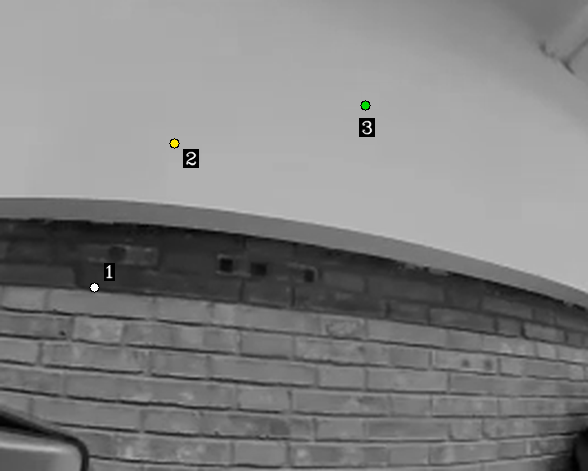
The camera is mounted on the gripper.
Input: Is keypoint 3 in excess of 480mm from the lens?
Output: yep
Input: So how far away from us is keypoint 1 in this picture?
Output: around 658mm
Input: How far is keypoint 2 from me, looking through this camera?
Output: around 700mm
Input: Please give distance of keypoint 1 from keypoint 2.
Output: around 357mm
